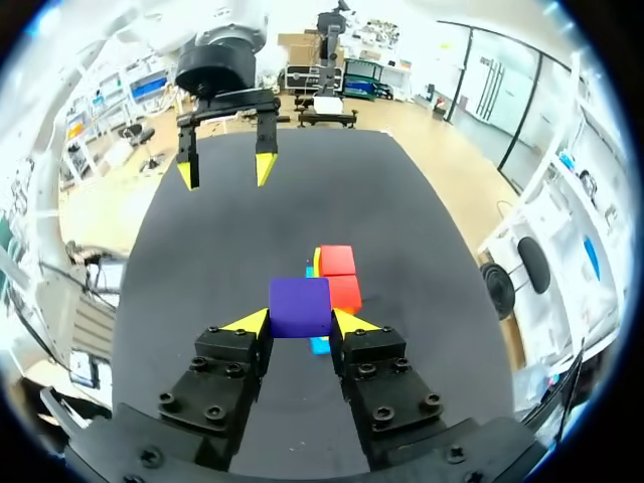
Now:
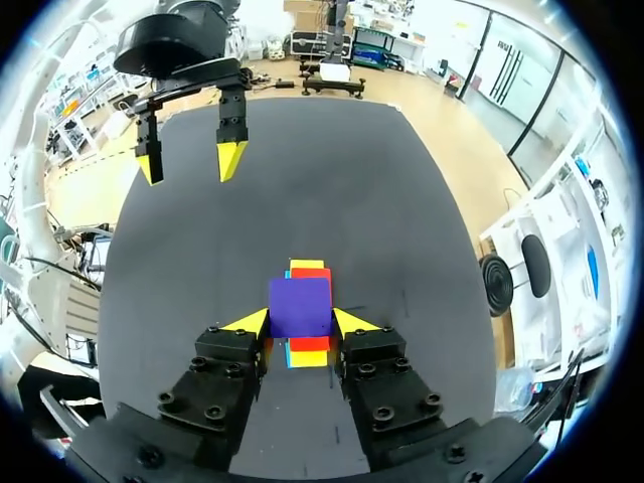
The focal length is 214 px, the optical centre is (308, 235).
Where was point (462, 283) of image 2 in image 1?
[461, 277]
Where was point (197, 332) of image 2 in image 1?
hidden
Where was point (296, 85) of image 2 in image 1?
[292, 119]
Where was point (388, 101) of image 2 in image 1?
[380, 128]
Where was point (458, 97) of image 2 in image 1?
[446, 119]
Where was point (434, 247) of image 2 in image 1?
[431, 248]
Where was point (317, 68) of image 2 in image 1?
[311, 102]
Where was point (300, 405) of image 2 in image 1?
[322, 398]
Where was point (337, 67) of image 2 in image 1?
[330, 100]
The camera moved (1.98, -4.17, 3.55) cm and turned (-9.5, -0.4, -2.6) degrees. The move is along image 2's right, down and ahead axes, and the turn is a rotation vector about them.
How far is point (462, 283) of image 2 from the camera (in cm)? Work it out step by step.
In image 1: (461, 277)
Lens distortion: too large to triangulate
Estimated depth ≈ 27.7 cm
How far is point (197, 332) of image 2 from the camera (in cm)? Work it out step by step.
In image 1: hidden, so can't triangulate
Estimated depth ≈ 22.9 cm
